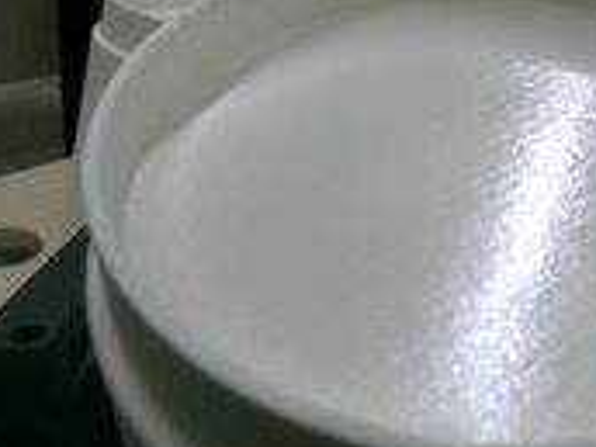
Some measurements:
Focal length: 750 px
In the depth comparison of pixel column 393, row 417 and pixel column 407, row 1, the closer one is pixel column 393, row 417.
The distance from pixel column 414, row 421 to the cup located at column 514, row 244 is 2.4 centimetres.
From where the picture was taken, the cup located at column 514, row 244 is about 8.0 centimetres away.
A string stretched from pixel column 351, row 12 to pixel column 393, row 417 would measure 6.5 centimetres.
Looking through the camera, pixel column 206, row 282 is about 7.9 centimetres away.
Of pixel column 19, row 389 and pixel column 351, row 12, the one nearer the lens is pixel column 19, row 389.
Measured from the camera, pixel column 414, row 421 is 6.7 centimetres away.
